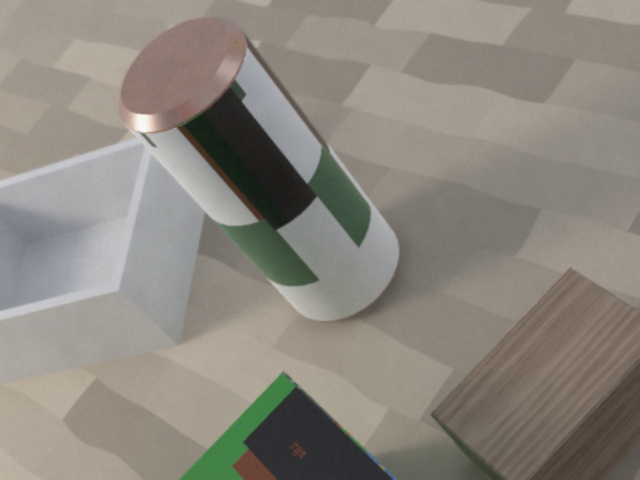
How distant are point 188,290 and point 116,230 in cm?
7.1

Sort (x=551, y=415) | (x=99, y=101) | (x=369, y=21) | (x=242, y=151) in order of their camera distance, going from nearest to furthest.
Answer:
(x=551, y=415) < (x=242, y=151) < (x=369, y=21) < (x=99, y=101)

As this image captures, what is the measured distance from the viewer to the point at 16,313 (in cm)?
50.5

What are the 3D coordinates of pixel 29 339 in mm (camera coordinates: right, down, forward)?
(-133, 46, 519)

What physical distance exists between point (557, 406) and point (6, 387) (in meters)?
0.300

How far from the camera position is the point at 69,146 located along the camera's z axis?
65.1cm

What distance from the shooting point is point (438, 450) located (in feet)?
1.356

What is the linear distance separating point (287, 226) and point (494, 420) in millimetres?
109

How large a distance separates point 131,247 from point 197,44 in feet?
0.422

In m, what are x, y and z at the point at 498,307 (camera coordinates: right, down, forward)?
(0.069, 0.026, 0.438)

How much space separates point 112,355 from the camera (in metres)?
0.524

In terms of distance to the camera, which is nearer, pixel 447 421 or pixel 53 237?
pixel 447 421

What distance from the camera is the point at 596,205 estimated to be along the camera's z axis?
1.455ft

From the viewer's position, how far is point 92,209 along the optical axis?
0.579 m

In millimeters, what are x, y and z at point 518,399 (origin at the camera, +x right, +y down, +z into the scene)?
(65, 52, 368)

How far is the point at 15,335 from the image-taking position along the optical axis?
517 millimetres

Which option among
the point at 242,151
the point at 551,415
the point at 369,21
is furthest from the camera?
the point at 369,21

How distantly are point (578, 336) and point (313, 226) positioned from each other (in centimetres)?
11.0

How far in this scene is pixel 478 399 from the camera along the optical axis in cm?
37.6

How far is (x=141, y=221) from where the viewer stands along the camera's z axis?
0.507m

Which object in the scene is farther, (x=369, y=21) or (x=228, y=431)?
(x=369, y=21)

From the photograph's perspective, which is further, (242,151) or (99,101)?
(99,101)

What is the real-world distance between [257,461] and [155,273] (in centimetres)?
16.4
